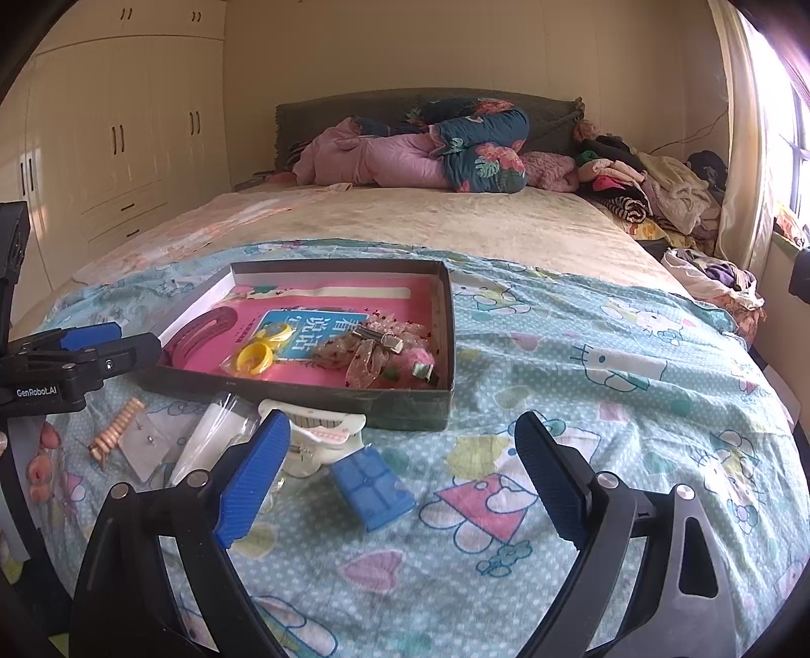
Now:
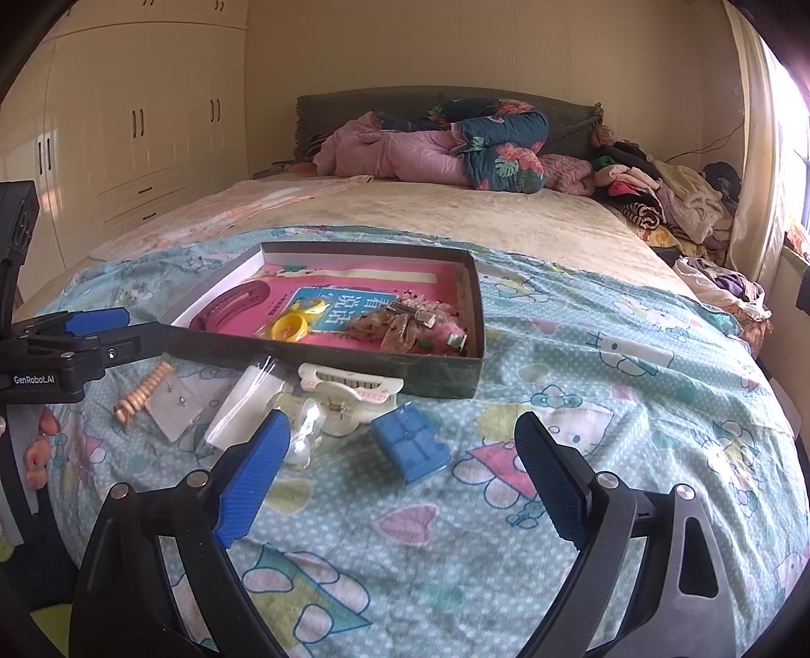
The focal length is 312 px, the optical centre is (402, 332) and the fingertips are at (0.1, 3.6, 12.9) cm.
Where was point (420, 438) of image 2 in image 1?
[381, 485]
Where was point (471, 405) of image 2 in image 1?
[440, 440]
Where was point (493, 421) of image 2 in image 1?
[464, 458]
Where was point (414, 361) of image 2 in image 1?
[376, 395]
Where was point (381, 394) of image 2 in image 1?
[341, 433]
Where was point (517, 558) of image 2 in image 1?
[489, 605]
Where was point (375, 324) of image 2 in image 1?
[340, 351]
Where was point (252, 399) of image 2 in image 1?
[214, 440]
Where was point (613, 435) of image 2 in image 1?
[600, 464]
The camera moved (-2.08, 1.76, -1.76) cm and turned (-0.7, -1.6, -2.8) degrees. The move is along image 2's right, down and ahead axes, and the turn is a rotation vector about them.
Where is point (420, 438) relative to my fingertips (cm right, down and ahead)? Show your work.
Same point in image 1: (381, 485)
Lens distortion: too large to triangulate
Depth by eye ~ 16.5 cm
Right of the camera ~ 1.0 cm
Down from the camera ~ 5.9 cm
Offset = (right, down, depth) - fingertips = (1.0, 5.9, 16.5) - (0.1, 3.6, 12.9) = (0.9, 2.3, 3.6) cm
Between the fingers? no
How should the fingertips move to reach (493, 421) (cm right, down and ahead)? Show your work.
Same point in image 1: (464, 458)
Lens distortion: too large to triangulate
Depth by eye ~ 19.5 cm
Right of the camera ~ 6.1 cm
Down from the camera ~ 5.9 cm
Offset = (right, down, depth) - fingertips = (6.1, 5.9, 19.5) - (0.1, 3.6, 12.9) = (6.0, 2.3, 6.6) cm
Between the fingers? no
